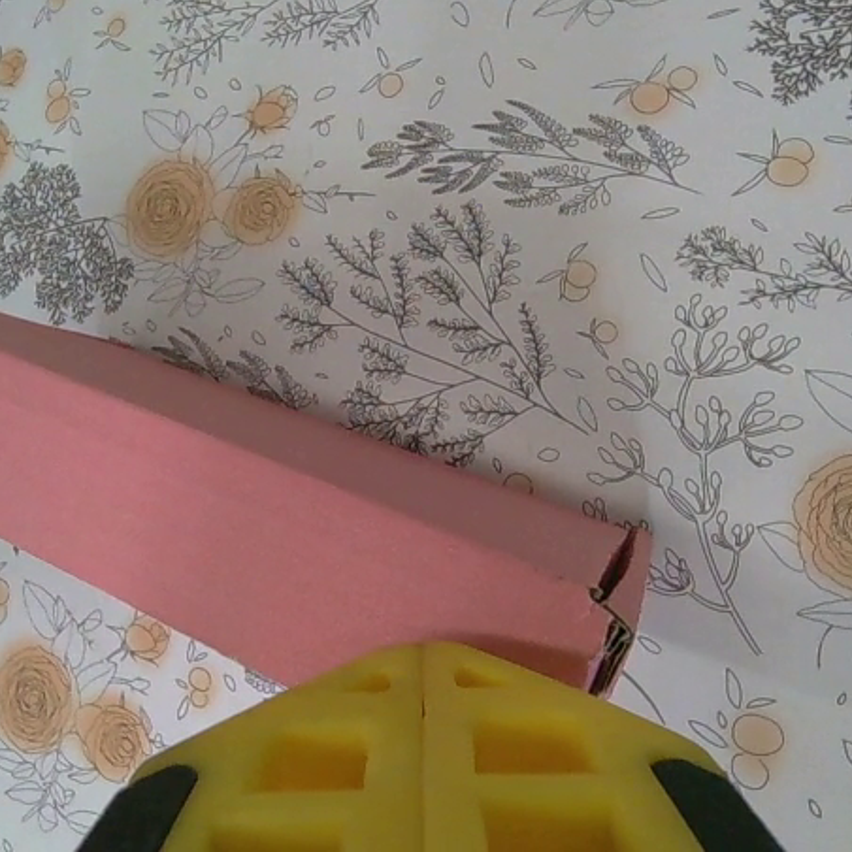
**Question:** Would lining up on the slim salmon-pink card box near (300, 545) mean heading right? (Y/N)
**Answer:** N

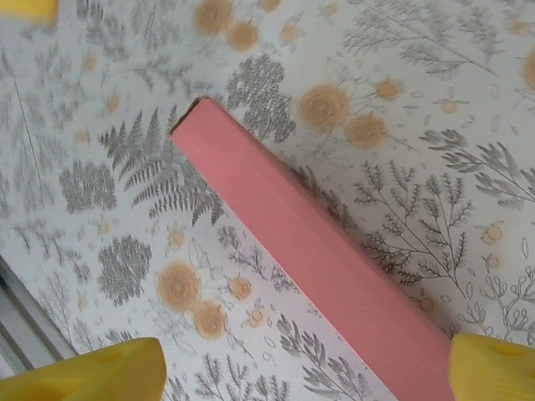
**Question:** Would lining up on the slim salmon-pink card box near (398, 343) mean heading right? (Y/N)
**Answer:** Y

